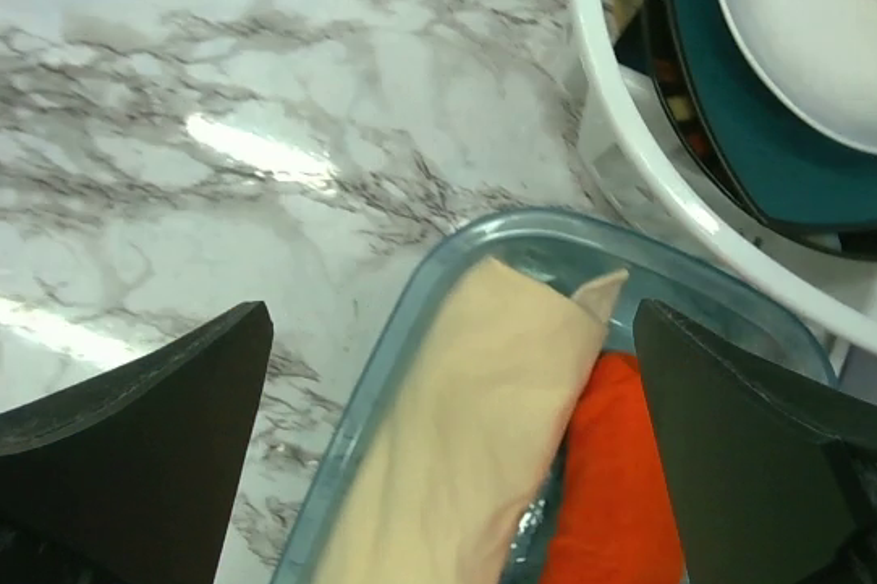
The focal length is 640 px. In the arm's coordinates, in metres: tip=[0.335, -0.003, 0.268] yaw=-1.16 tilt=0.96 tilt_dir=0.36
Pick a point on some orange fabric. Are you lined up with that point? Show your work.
Orange fabric: pixel (614, 565)
Spot straight below the gripper: (439, 300)
Gap right in the image ≈ 0.091 m
Gap up in the image ≈ -0.140 m
Image right, in the arm's axes = (cos(yaw), sin(yaw)) = (cos(-1.16), sin(-1.16)) = (0.399, -0.917)
Image up, in the arm's axes = (-sin(yaw), cos(yaw)) = (0.917, 0.399)
Move = gap right · image right + gap up · image up = 0.091 · (0.399, -0.917) + (-0.140) · (0.917, 0.399) = (-0.092, -0.139) m
Target = tip + move = (0.335, -0.003) + (-0.092, -0.139) = (0.243, -0.142) m
Distance to move = √((-0.092)² + (-0.139)²) = 0.167 m
Lined up (within 0.02 m)? 0.167 ≥ 0.02, so no
